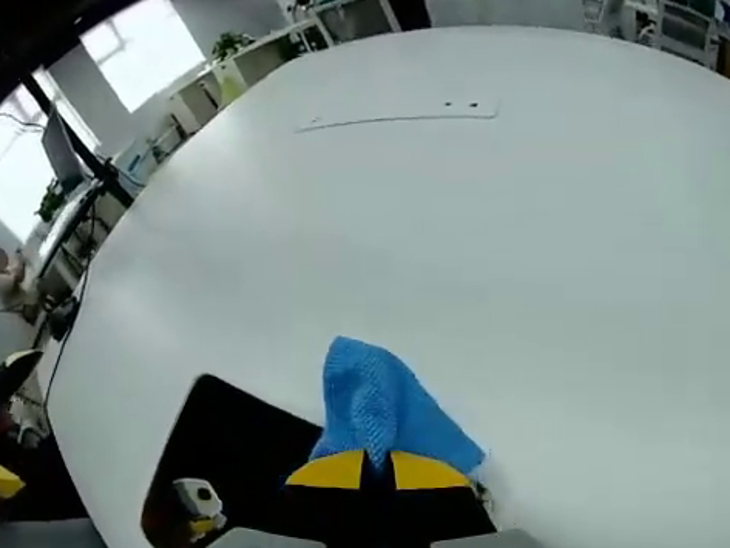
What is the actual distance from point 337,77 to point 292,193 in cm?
42.1

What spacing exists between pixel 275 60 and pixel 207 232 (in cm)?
397.8

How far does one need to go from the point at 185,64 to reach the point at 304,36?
1.92 m

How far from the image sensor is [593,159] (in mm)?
244

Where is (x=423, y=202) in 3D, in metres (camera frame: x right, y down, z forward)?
(0.050, -0.061, 0.269)

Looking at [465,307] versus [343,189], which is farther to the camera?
[343,189]

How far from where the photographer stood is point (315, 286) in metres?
0.25

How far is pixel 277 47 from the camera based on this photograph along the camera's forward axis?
126.45 inches

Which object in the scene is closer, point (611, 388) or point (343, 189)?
point (611, 388)

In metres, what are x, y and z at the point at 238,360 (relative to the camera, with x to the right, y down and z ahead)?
(-0.098, 0.065, 0.231)

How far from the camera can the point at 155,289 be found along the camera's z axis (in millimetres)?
344

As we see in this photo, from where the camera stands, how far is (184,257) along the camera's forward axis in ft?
1.18

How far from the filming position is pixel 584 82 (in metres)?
0.34

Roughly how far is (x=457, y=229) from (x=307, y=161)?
228mm

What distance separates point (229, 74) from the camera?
3062 mm

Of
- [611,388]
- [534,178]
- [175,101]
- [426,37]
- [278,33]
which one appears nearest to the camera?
[611,388]

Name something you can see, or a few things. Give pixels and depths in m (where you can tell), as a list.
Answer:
- mirror [233, 465]
- cloth [380, 400]: 0.110 m

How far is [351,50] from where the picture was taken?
0.79 metres
